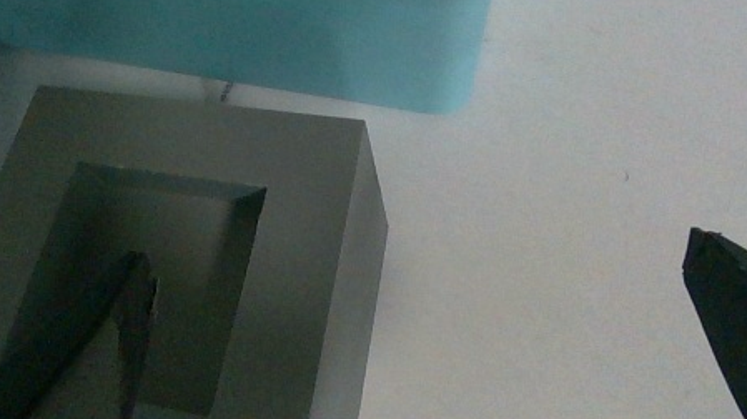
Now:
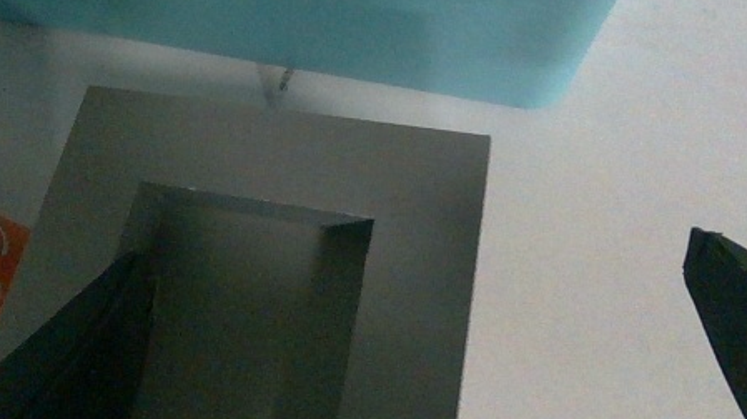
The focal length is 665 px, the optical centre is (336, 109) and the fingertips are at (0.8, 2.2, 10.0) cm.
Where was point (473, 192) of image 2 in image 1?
[347, 164]
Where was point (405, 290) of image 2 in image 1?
[288, 244]
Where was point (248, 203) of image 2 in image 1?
[166, 178]
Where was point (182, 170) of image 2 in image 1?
[112, 151]
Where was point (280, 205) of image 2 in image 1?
[192, 179]
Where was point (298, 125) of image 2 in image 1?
[213, 114]
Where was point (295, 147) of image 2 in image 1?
[208, 131]
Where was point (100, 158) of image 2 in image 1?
[45, 142]
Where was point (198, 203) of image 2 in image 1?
[128, 182]
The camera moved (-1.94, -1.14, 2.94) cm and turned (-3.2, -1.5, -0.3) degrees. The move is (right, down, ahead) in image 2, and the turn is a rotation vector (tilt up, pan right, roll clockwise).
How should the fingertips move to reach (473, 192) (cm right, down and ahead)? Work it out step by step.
Match in image 1: (347, 164)
Lens distortion: small
Without the rotation = (347, 164) rotated by (3.2, 1.5, 0.3) degrees = (364, 127)
Parallax in x = 364 - 473 = -109 px
Pixels from centre = 364 - 336 = 28 px
Depth = (focal length * move right - pixels from centre * move ahead) / parallax = (665 * (-1.94) - 28 * 2.94) / (-109) = (-1290.1 - 82.32) / (-109) = -1372.42 / (-109) = 12.6 cm
Right of the camera = (x - centre x) * depth / focal length = (473 - 336) * 12.6 / 665 = 2.6 cm
Down from the camera = (y - centre y) * depth / focal length = (192 - 109) * 12.6 / 665 = 1.6 cm
From the fingertips = (right, down, depth) - fingertips = (2.6, 1.6, 12.6) - (0.8, 2.2, 10.0) = (1.8, -0.6, 2.6) cm
Between the fingers? no
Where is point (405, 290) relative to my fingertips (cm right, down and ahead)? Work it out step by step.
Match in image 1: (288, 244)
Lens distortion: small
Without the rotation = (288, 244) rotated by (3.2, 1.5, 0.3) degrees = (305, 205)
Parallax in x = 305 - 405 = -100 px
Pixels from centre = 305 - 336 = -31 px
Depth = (focal length * move right - pixels from centre * move ahead) / parallax = (665 * (-1.94) - (-31) * 2.94) / (-100) = (-1290.1 - (-91.14)) / (-100) = -1198.96 / (-100) = 12.0 cm
Right of the camera = (x - centre x) * depth / focal length = (405 - 336) * 12.0 / 665 = 1.2 cm
Down from the camera = (y - centre y) * depth / focal length = (290 - 109) * 12.0 / 665 = 3.3 cm
From the fingertips = (right, down, depth) - fingertips = (1.2, 3.3, 12.0) - (0.8, 2.2, 10.0) = (0.4, 1.1, 2.0) cm
Between the fingers? no
